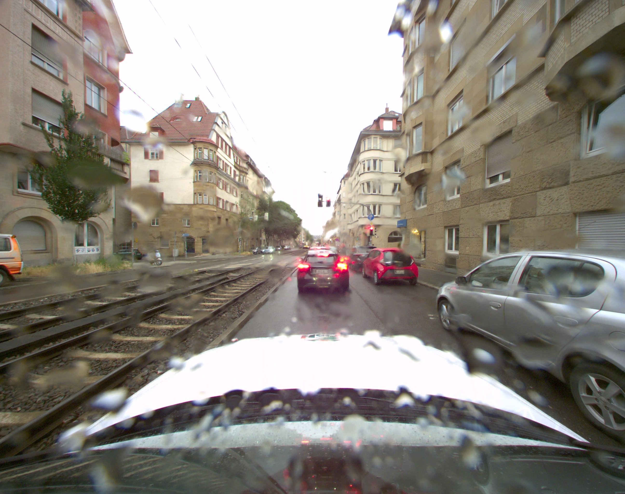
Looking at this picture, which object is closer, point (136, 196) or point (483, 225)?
point (483, 225)

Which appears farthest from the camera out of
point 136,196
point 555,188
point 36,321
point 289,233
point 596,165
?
point 289,233

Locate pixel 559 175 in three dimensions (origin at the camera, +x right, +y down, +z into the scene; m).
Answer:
(6.81, -1.93, 6.57)

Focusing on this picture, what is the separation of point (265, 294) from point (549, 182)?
910 centimetres

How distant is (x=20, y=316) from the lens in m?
5.35

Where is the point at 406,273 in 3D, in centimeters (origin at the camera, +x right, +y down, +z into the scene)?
(342, 107, 894)

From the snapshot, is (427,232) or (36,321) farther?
(427,232)

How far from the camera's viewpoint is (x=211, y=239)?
1412 inches

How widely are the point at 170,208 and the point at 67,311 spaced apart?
3310cm

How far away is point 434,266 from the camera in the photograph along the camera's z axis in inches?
537

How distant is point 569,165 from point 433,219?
7.49m

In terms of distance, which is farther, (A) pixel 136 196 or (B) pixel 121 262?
(A) pixel 136 196

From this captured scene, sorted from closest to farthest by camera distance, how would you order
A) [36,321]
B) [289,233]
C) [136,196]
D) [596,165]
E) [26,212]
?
[36,321] < [596,165] < [26,212] < [136,196] < [289,233]

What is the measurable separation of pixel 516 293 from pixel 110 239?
2408cm

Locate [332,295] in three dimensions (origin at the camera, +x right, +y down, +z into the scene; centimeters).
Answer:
(50, 158, 751)

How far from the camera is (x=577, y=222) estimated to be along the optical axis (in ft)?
20.4

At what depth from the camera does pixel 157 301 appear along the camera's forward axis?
253 inches

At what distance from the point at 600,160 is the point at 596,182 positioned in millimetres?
505

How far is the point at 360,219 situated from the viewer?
35.1 meters

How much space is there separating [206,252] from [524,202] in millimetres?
36944

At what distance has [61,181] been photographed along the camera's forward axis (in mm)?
11263

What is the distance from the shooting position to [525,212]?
769 cm

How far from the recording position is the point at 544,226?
7007mm
